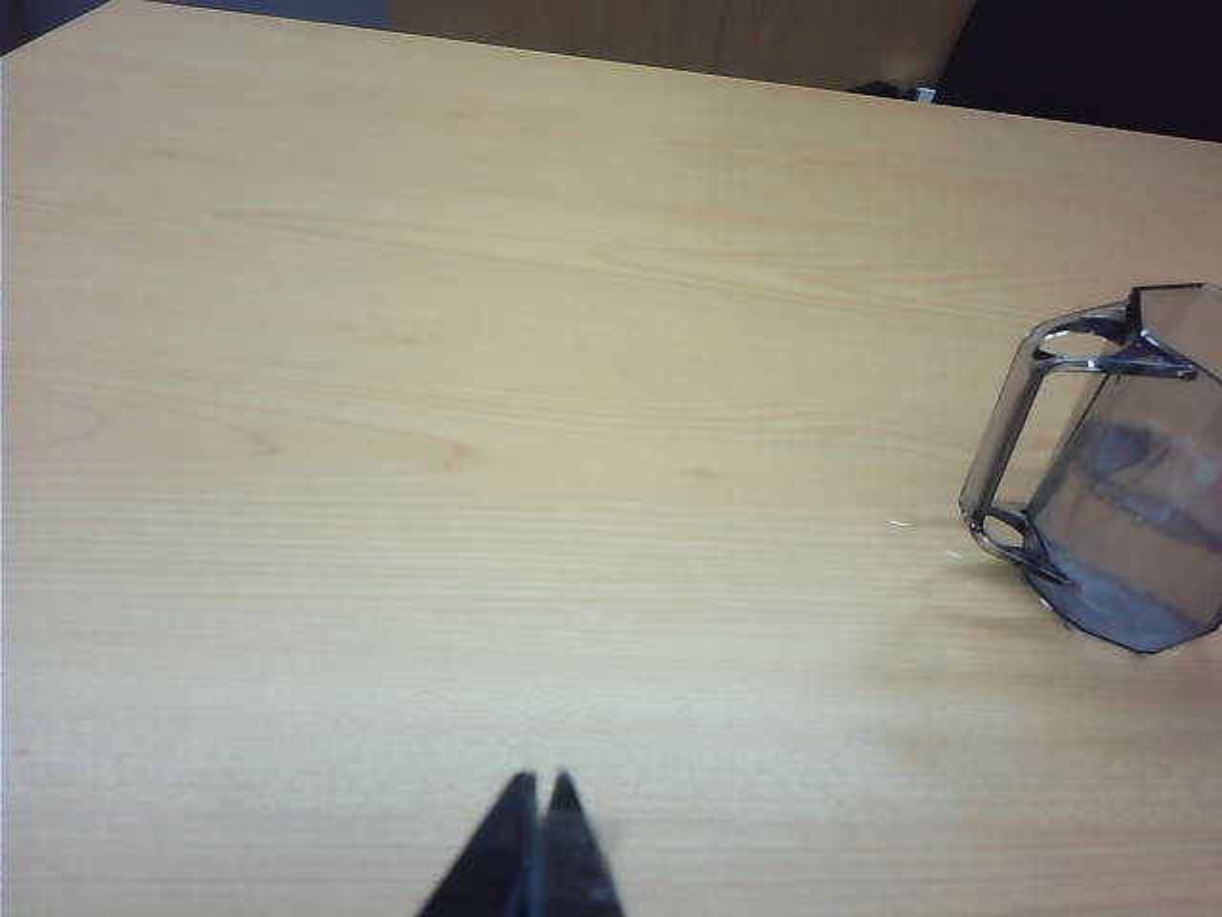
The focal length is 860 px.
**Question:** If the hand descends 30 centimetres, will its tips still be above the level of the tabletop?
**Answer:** No.

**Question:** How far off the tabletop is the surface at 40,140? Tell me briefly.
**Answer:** Its height is 0.0 centimetres.

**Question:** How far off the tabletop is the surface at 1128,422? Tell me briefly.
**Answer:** It's 8.0 centimetres up.

